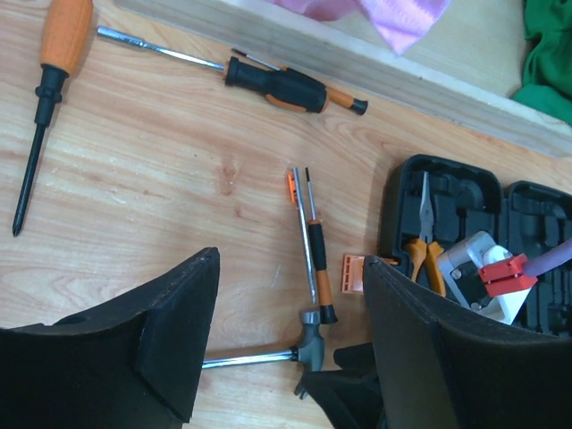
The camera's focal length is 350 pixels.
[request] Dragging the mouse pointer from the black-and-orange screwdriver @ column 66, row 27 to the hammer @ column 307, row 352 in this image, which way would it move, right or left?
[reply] Right
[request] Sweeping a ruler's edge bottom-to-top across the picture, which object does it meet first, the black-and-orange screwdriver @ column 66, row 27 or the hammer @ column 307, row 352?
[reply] The hammer
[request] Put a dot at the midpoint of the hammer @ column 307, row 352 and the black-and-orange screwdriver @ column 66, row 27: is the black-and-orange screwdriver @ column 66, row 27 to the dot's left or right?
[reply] Left
